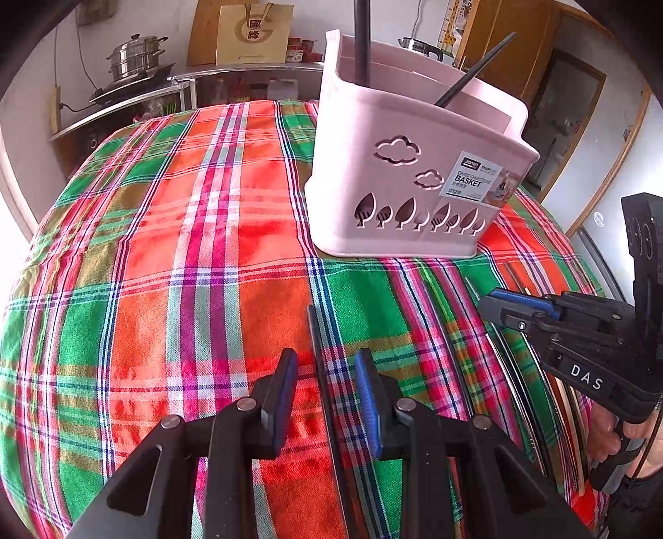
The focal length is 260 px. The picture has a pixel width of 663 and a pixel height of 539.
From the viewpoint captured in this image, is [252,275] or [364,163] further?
[252,275]

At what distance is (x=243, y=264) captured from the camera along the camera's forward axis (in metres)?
0.152

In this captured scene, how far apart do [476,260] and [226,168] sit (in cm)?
24.6

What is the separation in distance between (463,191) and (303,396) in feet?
0.509

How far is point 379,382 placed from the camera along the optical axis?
91 mm

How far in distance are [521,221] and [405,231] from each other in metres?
0.231

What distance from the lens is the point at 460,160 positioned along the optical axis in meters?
0.119

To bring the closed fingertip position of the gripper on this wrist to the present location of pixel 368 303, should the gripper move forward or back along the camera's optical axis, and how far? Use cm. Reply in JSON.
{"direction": "forward", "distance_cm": 2.1}

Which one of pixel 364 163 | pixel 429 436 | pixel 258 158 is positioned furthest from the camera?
pixel 258 158

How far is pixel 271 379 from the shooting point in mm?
91

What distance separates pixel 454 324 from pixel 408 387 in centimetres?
5.6

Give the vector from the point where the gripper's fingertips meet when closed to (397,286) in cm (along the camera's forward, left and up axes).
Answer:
(3.3, -4.5, 3.7)

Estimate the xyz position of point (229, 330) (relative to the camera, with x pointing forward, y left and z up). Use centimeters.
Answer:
(12.8, 5.3, -2.2)

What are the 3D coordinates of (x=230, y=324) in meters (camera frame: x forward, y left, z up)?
(0.129, 0.053, -0.018)

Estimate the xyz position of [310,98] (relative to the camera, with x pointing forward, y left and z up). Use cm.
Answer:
(112.7, 9.8, 107.5)

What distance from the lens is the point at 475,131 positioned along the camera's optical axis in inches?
3.98

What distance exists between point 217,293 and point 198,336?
0.091 feet

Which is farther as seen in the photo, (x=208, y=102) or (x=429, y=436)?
(x=208, y=102)

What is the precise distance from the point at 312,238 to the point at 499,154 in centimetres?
14.1

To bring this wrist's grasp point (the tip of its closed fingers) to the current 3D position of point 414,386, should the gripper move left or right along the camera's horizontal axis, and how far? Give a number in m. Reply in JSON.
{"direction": "right", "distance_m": 0.048}

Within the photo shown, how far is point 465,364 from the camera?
138 mm

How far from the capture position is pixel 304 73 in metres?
0.973

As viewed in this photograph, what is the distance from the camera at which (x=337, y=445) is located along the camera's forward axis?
105mm

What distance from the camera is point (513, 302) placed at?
138 mm

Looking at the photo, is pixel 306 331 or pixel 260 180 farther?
pixel 260 180

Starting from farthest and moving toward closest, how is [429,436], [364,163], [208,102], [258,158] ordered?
[208,102]
[258,158]
[364,163]
[429,436]

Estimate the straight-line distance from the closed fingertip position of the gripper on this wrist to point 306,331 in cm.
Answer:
1.8
